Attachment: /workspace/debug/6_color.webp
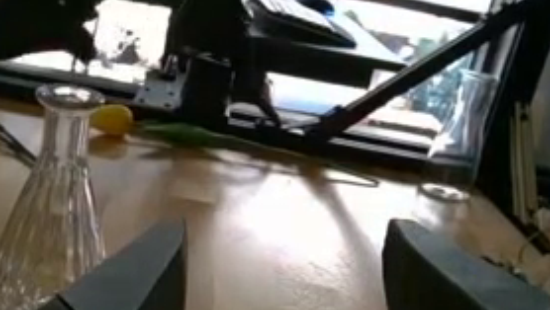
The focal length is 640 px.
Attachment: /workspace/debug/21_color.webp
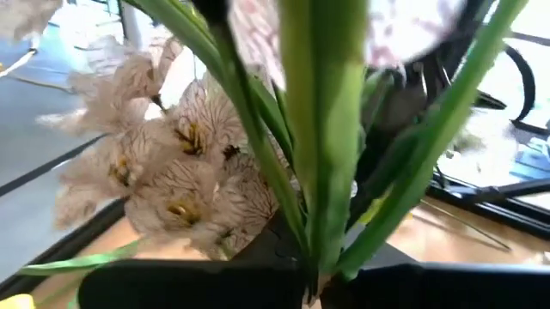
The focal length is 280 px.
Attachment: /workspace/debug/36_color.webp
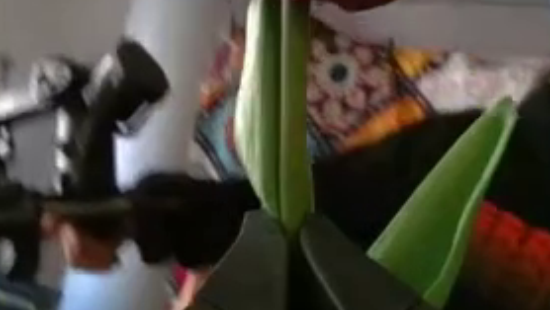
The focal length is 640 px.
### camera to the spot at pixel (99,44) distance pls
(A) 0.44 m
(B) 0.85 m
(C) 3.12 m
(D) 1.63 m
C

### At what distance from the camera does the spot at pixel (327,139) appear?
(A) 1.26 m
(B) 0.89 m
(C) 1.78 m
C

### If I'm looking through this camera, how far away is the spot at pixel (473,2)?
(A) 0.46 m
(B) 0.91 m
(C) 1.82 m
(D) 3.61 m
D

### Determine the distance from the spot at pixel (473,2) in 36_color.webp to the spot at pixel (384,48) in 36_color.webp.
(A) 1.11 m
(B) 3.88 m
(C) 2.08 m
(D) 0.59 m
C

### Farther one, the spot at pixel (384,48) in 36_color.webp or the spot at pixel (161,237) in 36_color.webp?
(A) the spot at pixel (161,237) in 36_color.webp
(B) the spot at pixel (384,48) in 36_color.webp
B

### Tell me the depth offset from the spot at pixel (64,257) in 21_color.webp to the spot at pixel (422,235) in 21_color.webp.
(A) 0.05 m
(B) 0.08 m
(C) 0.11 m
C

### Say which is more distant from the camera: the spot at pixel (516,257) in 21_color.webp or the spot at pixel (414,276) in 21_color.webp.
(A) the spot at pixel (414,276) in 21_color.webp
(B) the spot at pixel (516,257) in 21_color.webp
B

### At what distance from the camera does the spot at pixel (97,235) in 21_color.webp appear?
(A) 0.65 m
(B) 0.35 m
B

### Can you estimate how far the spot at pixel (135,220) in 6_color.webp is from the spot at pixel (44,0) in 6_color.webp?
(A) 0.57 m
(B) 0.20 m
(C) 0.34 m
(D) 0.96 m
B

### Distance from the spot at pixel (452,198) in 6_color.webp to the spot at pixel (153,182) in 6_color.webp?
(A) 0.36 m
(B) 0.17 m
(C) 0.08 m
A

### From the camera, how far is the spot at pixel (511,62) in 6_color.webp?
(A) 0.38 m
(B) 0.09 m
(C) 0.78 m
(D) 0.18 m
C

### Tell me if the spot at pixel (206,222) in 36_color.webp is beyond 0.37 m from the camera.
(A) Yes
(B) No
A

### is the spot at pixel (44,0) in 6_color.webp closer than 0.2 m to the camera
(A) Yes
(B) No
B

